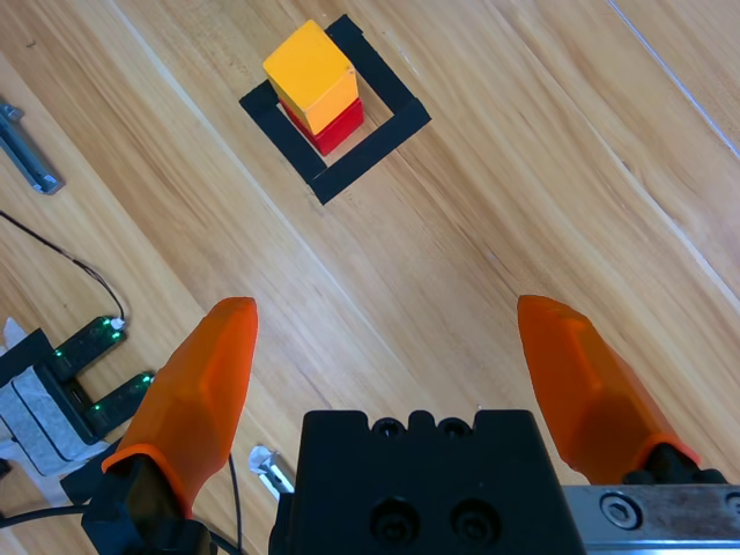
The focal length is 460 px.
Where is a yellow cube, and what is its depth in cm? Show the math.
Pixel: (312, 75)
Edge pixels: (283, 44), (342, 110)
Span in the image = √((342 − 283)² + (110 − 44)²) = 89 px
True span ≈ 5.0 cm
Distance from the camera = focal length × true span / span in the image = 460 × 5.0 / 89 = 25.8 cm
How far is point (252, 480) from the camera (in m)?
0.339
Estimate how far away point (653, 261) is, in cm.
32.7
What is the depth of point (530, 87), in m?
0.330
